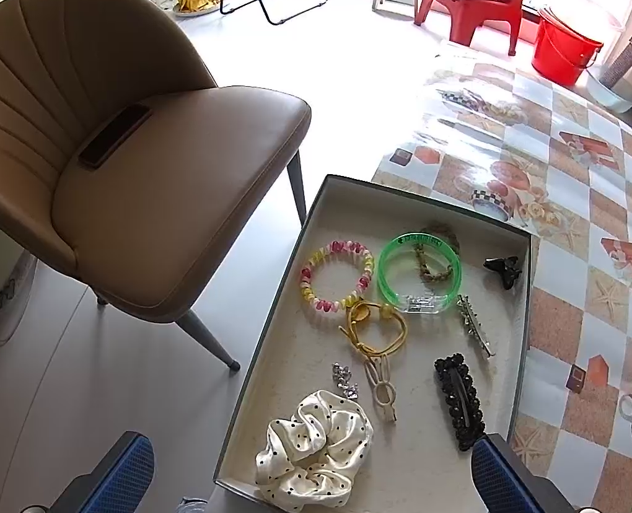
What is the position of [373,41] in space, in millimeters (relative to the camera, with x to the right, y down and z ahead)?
(262, -1015, 1576)

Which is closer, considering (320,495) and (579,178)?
(320,495)

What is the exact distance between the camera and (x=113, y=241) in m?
0.543

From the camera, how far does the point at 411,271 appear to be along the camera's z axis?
1.145ft

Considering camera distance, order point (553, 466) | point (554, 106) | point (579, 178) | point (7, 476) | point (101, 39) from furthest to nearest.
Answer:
1. point (7, 476)
2. point (101, 39)
3. point (554, 106)
4. point (579, 178)
5. point (553, 466)

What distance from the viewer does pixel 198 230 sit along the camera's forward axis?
1.771 ft

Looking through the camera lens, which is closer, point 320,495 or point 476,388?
point 320,495

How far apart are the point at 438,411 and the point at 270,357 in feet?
0.485

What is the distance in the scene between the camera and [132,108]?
2.281 ft

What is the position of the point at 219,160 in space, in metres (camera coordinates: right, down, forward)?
(-0.157, -0.163, 0.608)

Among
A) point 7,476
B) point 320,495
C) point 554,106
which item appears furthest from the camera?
point 7,476

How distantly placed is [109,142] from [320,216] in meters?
0.526

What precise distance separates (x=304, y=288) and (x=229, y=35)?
1840 millimetres

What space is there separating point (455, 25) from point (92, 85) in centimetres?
146.8

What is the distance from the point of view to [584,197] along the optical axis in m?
0.404

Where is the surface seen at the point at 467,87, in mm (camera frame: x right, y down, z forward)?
(219, -258, 498)

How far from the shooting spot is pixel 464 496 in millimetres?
250

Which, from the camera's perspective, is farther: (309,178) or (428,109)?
(309,178)

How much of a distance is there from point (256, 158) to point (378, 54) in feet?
4.022

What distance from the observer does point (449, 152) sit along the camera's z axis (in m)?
0.434

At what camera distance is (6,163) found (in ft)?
1.631

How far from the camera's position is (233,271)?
3.320 ft

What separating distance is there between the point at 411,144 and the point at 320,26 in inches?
63.12
